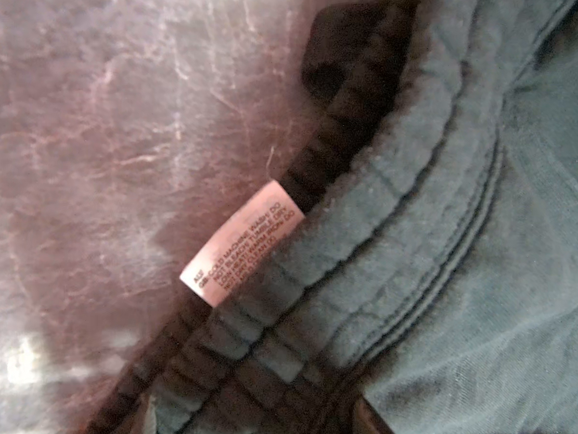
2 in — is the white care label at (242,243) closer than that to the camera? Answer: No.
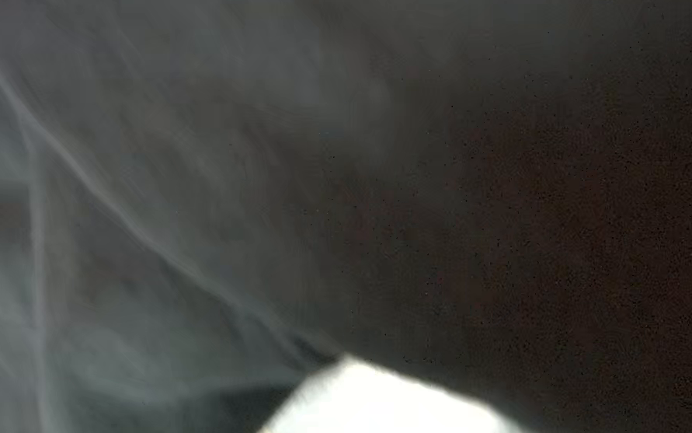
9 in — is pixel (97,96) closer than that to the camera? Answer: Yes.
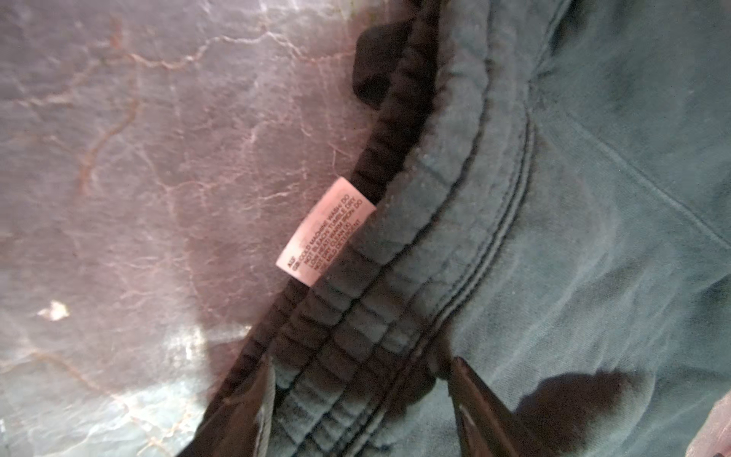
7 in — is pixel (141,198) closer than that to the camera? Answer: Yes.
